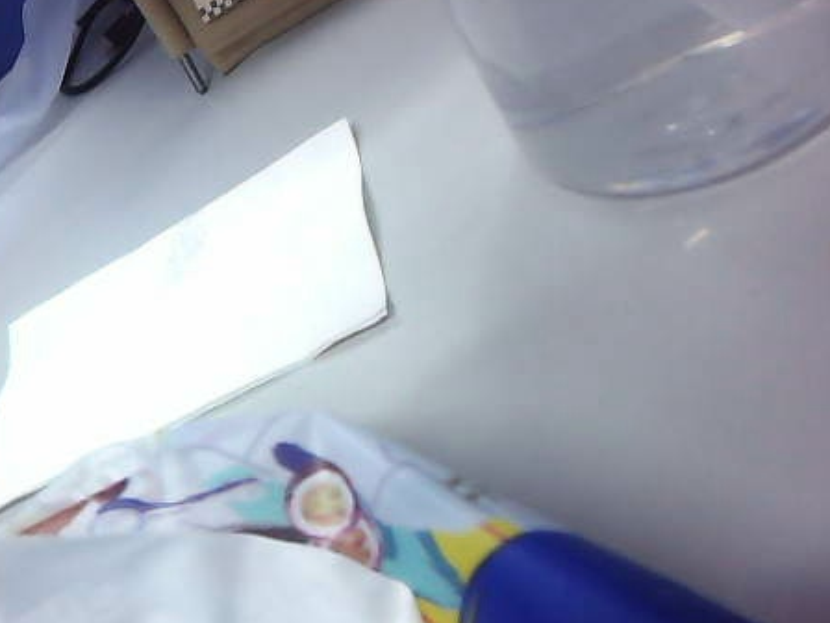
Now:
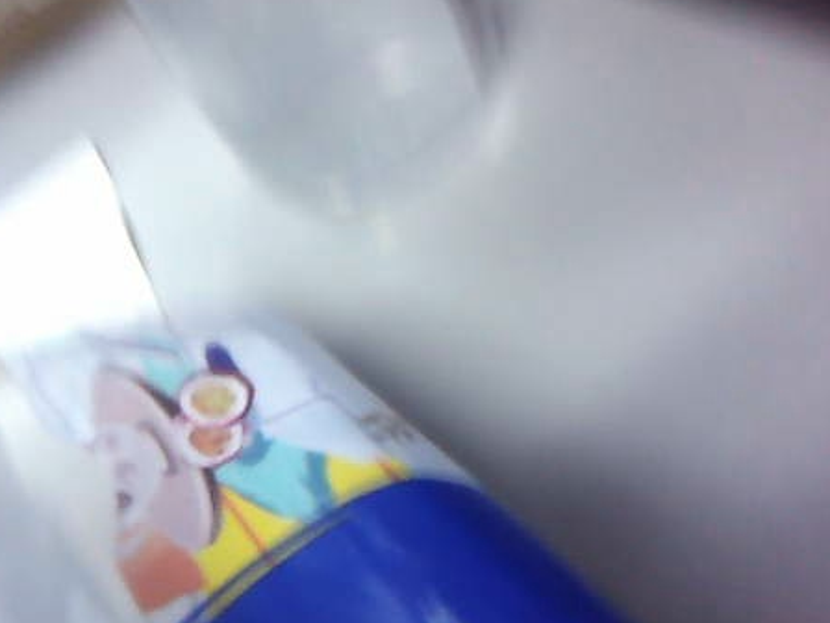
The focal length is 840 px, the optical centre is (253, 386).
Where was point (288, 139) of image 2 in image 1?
[586, 112]
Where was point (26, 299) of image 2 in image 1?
[248, 280]
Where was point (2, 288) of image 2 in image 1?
[227, 265]
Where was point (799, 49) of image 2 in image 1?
out of view
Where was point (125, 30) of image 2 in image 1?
[404, 0]
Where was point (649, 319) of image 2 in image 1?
out of view
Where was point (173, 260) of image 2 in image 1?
[415, 253]
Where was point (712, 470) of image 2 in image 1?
out of view
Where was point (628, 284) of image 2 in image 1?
out of view
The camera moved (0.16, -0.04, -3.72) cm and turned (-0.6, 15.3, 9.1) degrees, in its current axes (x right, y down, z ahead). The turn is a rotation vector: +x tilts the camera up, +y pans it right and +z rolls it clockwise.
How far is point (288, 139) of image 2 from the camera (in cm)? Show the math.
Match in image 1: (586, 112)
Lens distortion: small
With the camera's turn undone = (586, 112) rotated by (0.6, -15.3, -9.1) degrees = (303, 89)
Parallax in y = 89 - 139 = -50 px
Pixels from centre = 89 - 386 = -297 px
Depth = (focal length * move down - pixels from centre * move ahead) / parallax = (840 * (-0.04) - (-297) * (-3.72)) / (-50) = (-33.6 - 1104.84) / (-50) = -1138.44 / (-50) = 22.8 cm
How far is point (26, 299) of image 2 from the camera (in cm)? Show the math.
Match in image 1: (248, 280)
Lens distortion: small
With the camera's turn undone = (248, 280) rotated by (0.6, -15.3, -9.1) degrees = (0, 287)
Parallax in x = 0 - 26 = -26 px
Pixels from centre = 0 - 253 = -253 px
Depth = (focal length * move right - pixels from centre * move ahead) / parallax = (840 * 0.16 - (-253) * (-3.72)) / (-26) = (134.4 - 941.16) / (-26) = -806.76 / (-26) = 31.0 cm
